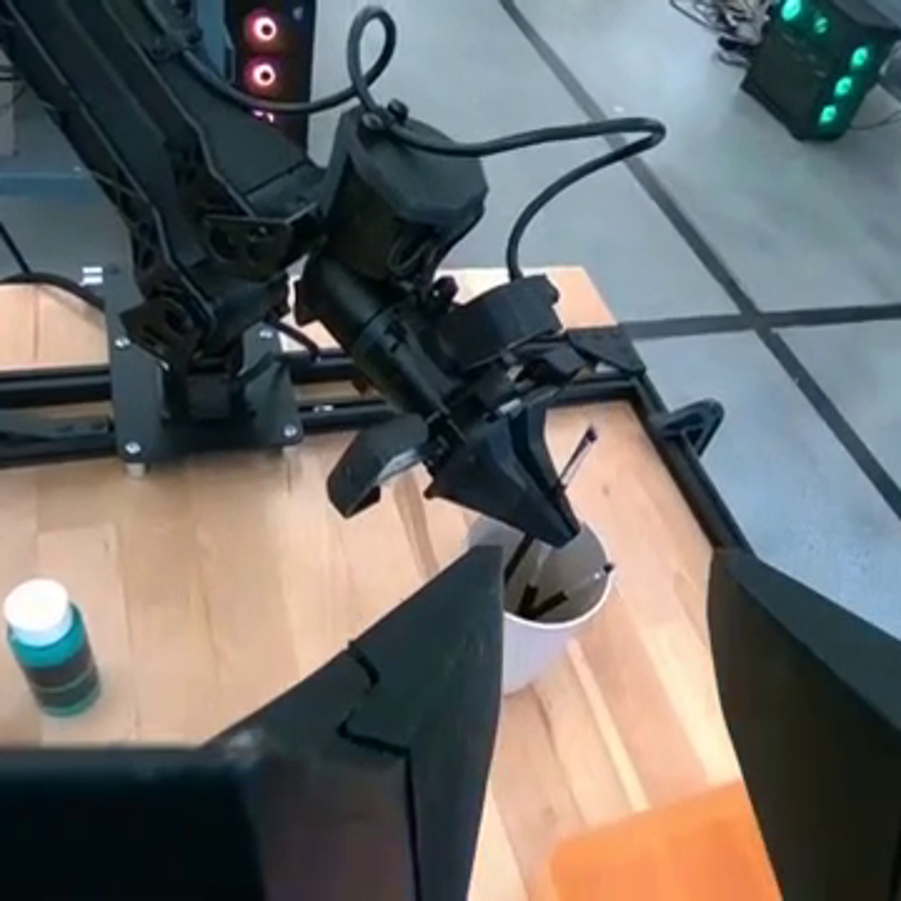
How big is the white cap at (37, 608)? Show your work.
Physical size ≈ 3.2 cm
Endpoints: (37, 579), (37, 644)
Apparent size = 644 − 579 = 65 px
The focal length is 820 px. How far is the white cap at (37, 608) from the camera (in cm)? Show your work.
Depth = focal length × physical size / apparent size = 820 × 3.2 / 65 = 40.4 cm
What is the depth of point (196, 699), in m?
0.482
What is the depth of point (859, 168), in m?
3.330
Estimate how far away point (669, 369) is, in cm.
215.5
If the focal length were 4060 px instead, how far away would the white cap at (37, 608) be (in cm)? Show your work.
Depth = focal length × physical size / apparent size = 4060 × 3.2 / 65 = 199.9 cm
